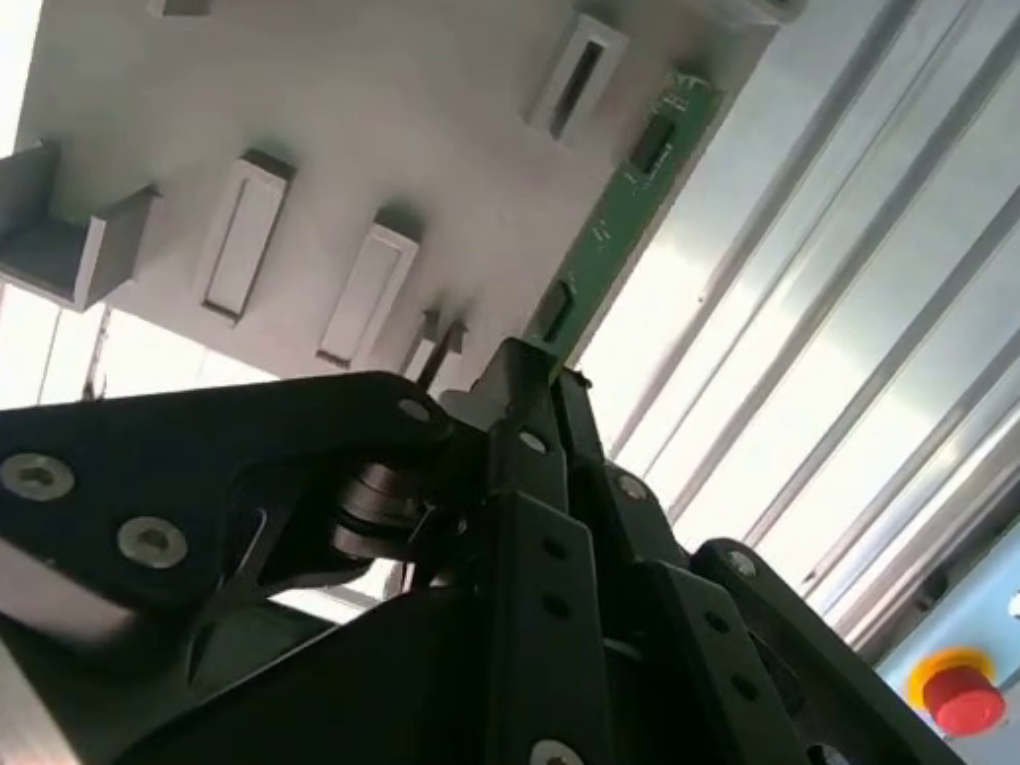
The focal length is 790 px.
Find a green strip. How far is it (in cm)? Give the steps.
Position in the image: (640, 184)
Opposite edges: (545, 348), (701, 81)
Size in the image = sqrt((701 - 545)**2 + (348 - 81)**2) = 309 px
Actual size ~ 6.5 cm
Distance from the camera = focal length * actual size / size in the image = 790 * 6.5 / 309 = 16.6 cm
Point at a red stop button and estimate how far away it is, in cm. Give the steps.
Position in the image: (965, 706)
Opposite edges: (942, 669), (982, 729)
Size in the image = sqrt((982 - 942)**2 + (729 - 669)**2) = 72 px
Actual size ~ 2.9 cm
Distance from the camera = focal length * actual size / size in the image = 790 * 2.9 / 72 = 31.8 cm
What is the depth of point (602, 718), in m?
0.07
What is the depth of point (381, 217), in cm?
26.8
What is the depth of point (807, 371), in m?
0.31
